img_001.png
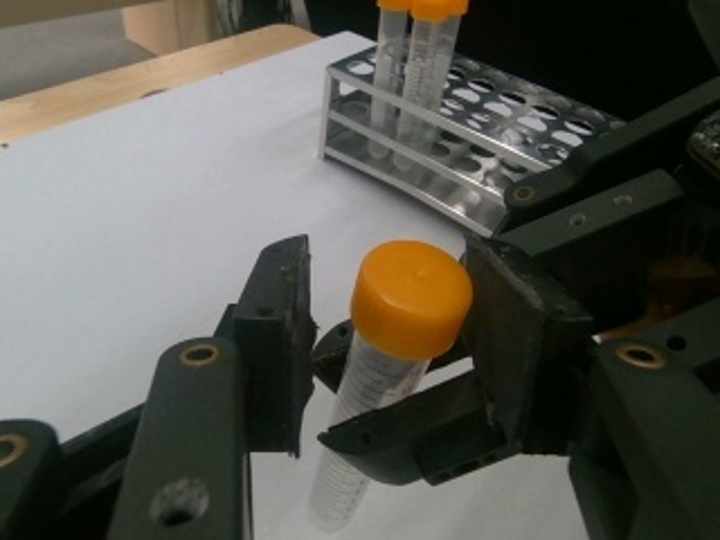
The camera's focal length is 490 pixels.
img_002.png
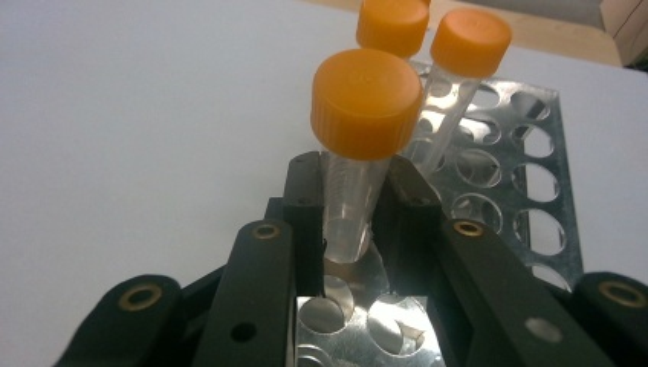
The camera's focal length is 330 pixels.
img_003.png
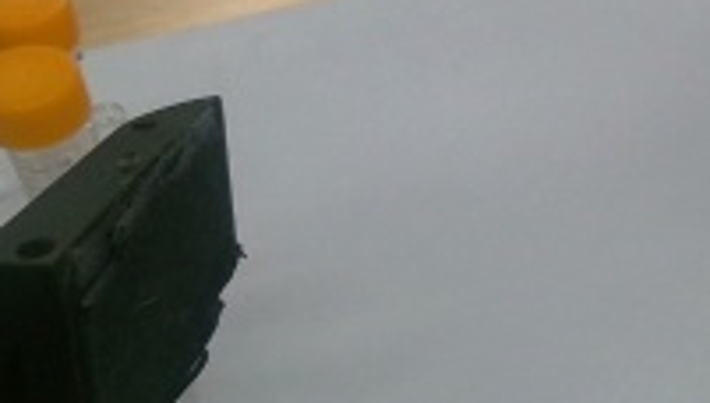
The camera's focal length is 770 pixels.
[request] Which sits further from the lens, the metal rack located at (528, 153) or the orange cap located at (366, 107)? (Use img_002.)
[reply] The metal rack is the farther one.
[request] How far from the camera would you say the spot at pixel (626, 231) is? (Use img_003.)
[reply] Its depth is about 0.288 meters.
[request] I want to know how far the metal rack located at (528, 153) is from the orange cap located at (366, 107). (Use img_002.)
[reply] Looks like 0.125 meters.
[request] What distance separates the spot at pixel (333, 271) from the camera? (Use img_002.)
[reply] 0.098 meters.
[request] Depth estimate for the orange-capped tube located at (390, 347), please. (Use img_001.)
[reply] 0.086 meters, roughly.
